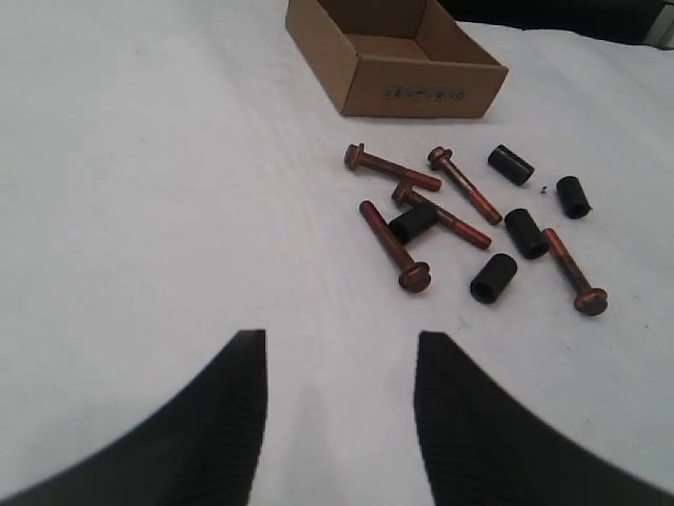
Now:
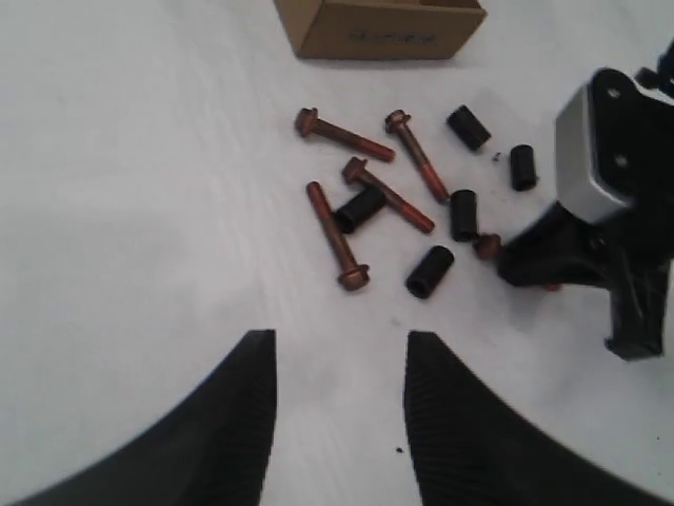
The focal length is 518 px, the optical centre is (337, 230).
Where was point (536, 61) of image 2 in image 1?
[565, 119]
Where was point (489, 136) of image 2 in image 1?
[532, 170]
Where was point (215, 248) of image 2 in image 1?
[276, 254]
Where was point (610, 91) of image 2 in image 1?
moved
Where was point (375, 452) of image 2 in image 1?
hidden
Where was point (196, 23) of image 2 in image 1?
[252, 93]
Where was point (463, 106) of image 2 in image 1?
[502, 146]
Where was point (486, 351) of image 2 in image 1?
[566, 354]
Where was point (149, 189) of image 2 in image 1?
[214, 207]
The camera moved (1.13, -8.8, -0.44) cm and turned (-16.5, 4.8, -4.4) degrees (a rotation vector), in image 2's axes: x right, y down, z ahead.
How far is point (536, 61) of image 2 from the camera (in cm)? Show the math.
Same point in image 1: (565, 119)
Lens distortion: small
With the camera's turn undone = (565, 119) rotated by (16.5, -4.8, 4.4) degrees = (550, -26)
Shift in y = -26 − 61 = -87 px
Pixels from centre = -26 − 230 = -256 px
Depth = (focal length × move down − pixels from centre × move ahead) ÷ shift = (518 × (-8.8) − (-256) × (-0.44)) ÷ (-87) = (-4558.4 − 112.64) ÷ (-87) = -4671.04 ÷ (-87) = 53.7 cm
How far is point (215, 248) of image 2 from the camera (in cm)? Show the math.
Same point in image 1: (276, 254)
Lens distortion: small
With the camera's turn undone = (276, 254) rotated by (16.5, -4.8, 4.4) degrees = (233, 95)
Shift in y = 95 − 248 = -153 px
Pixels from centre = 95 − 230 = -135 px
Depth = (focal length × move down − pixels from centre × move ahead) ÷ shift = (518 × (-8.8) − (-135) × (-0.44)) ÷ (-153) = (-4558.4 − 59.4) ÷ (-153) = -4617.8 ÷ (-153) = 30.2 cm
